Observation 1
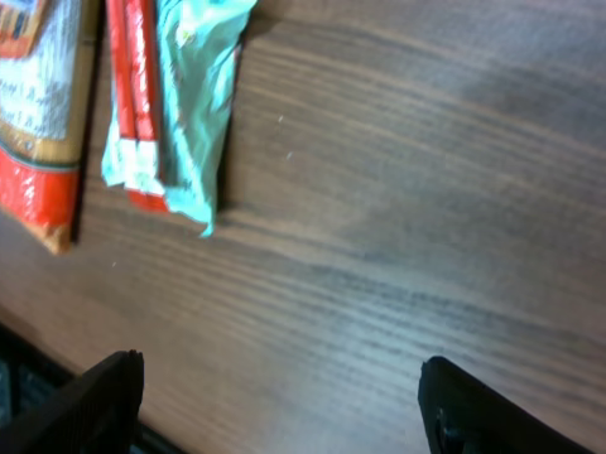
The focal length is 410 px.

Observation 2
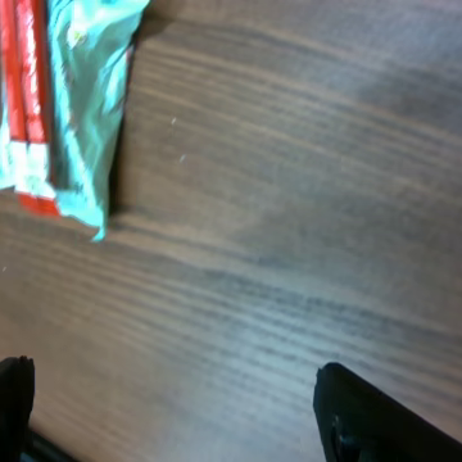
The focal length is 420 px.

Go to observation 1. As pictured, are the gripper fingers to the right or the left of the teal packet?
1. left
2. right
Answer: 2
